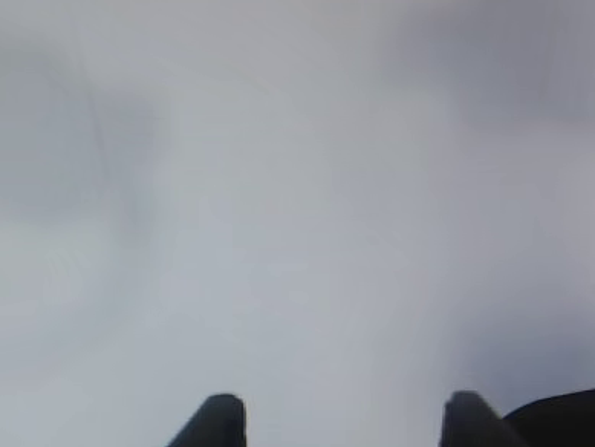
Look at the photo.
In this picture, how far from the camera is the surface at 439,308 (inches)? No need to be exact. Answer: 11 inches
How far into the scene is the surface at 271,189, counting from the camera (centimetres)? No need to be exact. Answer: 27 centimetres
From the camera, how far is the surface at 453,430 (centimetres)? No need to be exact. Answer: 11 centimetres
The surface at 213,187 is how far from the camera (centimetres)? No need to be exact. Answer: 27 centimetres
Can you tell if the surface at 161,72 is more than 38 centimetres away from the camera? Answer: no
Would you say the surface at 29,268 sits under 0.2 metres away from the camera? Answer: no
